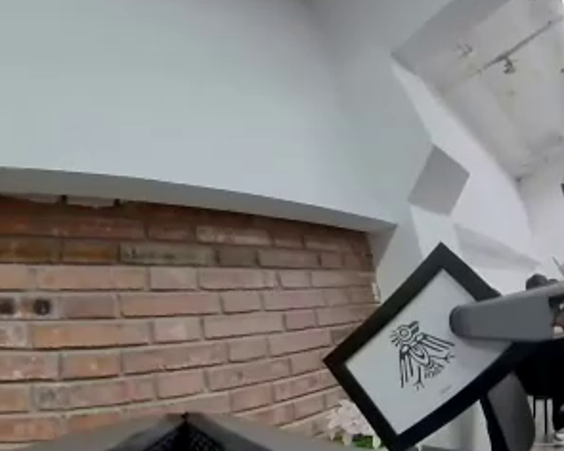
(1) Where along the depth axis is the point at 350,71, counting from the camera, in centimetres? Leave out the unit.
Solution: 125.5
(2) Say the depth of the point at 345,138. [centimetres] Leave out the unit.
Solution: 107.6
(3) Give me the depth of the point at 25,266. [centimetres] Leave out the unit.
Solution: 40.7
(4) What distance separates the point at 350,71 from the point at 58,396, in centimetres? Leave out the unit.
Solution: 150.5
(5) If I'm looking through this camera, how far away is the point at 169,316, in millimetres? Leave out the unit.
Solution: 571
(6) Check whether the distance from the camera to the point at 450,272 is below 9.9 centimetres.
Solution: No
